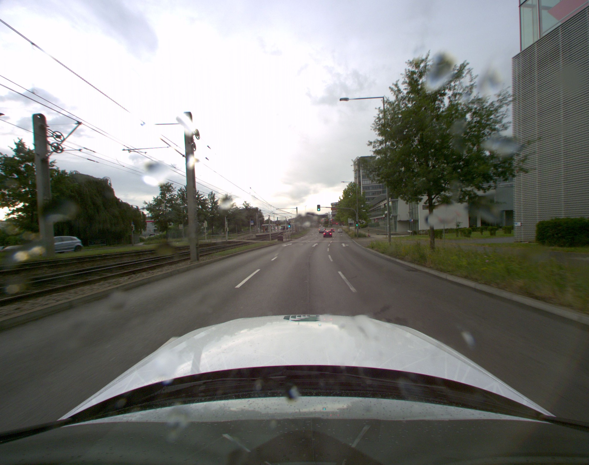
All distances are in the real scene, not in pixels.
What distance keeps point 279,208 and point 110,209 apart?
3445cm

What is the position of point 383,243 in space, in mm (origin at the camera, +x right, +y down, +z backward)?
(6749, 937, -17464)

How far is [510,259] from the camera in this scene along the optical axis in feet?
24.4

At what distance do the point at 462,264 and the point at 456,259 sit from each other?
0.86m

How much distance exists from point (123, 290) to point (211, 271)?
310 centimetres

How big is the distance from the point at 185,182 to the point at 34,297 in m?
6.98

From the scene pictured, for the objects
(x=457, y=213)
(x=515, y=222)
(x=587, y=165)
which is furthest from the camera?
(x=457, y=213)

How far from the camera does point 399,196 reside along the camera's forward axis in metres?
11.3

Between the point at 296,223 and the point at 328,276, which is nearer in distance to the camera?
the point at 328,276

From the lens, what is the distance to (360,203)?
46.8 metres

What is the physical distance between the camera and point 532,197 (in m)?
14.8

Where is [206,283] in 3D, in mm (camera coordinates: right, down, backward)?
(-2821, 1567, -6761)

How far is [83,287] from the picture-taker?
623cm

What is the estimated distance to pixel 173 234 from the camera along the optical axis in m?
55.5

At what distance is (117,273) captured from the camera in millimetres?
8370

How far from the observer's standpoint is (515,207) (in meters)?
15.8

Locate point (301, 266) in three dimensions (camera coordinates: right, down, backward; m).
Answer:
(0.14, 1.56, -9.86)

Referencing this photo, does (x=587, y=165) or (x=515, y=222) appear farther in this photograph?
(x=515, y=222)

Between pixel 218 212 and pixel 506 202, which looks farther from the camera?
pixel 218 212

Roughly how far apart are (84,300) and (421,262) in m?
10.9

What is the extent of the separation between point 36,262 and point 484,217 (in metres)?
73.4

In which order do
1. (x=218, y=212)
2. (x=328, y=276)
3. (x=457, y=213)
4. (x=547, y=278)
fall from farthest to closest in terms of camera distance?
(x=218, y=212), (x=457, y=213), (x=328, y=276), (x=547, y=278)

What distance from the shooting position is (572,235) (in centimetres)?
1048
